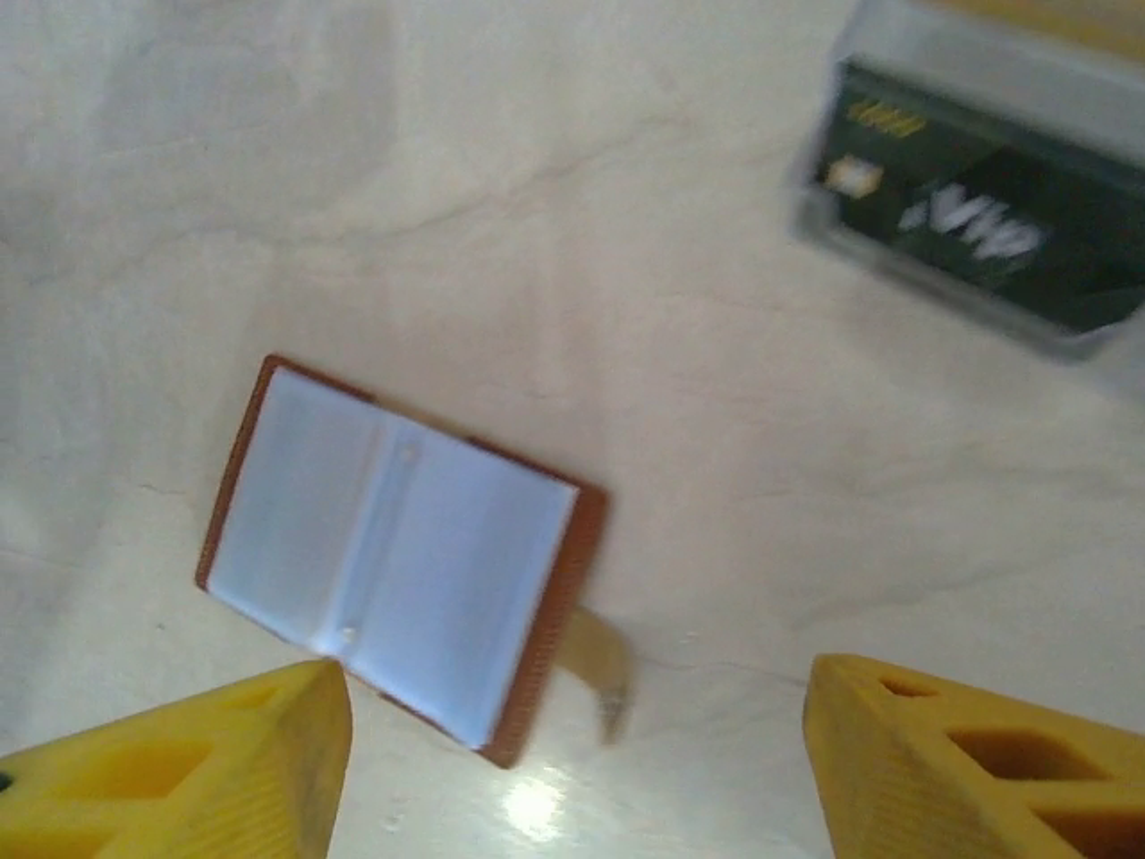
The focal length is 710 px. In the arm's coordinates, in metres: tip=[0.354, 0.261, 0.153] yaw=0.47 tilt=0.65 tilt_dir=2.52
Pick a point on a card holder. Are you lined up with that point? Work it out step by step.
Card holder: at (401, 555)
Going straight down, the gripper lands at: (717, 587)
Gap right in the image ≈ -0.111 m
Gap up in the image ≈ 0.008 m
Image right, in the arm's axes = (cos(yaw), sin(yaw)) = (cos(0.47), sin(0.47)) = (0.892, 0.453)
Image up, in the arm's axes = (-sin(yaw), cos(yaw)) = (-0.453, 0.892)
Move = gap right * image right + gap up * image up = -0.111 * (0.892, 0.453) + 0.008 * (-0.453, 0.892) = (-0.103, -0.043) m
Goal = tip + move = (0.354, 0.261) + (-0.103, -0.043) = (0.251, 0.218) m
Distance to move = sqrt((-0.103)^2 + (-0.043)^2) = 0.112 m
Lined up (within 0.02 m)? 0.112 >= 0.02, so no
